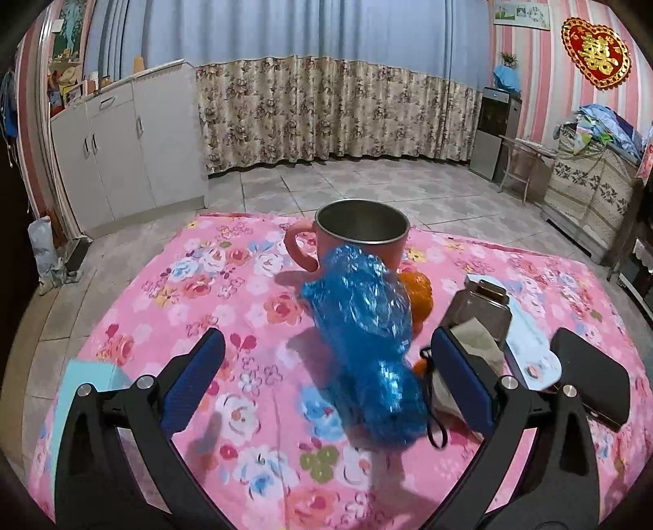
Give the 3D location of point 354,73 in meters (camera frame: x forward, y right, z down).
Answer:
(1.707, 0.238, -1.586)

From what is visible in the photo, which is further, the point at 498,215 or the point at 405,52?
the point at 405,52

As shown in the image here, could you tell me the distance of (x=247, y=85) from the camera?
152.1 cm

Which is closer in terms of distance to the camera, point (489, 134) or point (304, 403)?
point (304, 403)

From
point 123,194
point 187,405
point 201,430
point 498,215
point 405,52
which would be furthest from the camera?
point 405,52

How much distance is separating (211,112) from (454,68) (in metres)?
2.38

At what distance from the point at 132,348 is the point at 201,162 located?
58.58 inches

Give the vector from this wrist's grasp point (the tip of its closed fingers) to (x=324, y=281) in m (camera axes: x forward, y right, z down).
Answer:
(0.030, -0.001, -0.021)

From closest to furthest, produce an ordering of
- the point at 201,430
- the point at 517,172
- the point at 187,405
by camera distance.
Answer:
the point at 187,405 < the point at 201,430 < the point at 517,172

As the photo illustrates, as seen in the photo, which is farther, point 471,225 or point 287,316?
point 471,225

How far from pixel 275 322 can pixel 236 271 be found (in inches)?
3.24

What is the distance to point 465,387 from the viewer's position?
0.07 meters

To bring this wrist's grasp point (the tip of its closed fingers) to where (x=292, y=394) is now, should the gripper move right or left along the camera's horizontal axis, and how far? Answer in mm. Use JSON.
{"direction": "left", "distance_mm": 23}

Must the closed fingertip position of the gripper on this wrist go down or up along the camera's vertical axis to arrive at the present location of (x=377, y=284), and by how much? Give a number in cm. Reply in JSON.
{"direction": "up", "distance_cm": 1.9}

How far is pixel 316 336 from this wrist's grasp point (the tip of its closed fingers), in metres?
0.07

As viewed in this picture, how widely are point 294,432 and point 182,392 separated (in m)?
0.10

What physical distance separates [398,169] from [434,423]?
2244 mm

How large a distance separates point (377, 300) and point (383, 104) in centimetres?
237.9

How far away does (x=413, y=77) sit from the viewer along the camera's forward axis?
1833 millimetres

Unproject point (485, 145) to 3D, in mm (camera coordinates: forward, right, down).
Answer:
(2123, 1715, -1231)

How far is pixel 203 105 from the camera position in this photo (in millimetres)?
1470

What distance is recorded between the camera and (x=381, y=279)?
6.16 inches

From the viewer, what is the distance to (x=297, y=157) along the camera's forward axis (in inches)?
80.41

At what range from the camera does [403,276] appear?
18.9cm

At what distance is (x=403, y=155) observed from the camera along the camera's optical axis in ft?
8.15

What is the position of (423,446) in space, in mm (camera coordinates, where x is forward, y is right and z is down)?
(120, 63, 120)

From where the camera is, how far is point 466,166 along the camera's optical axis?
8.298ft
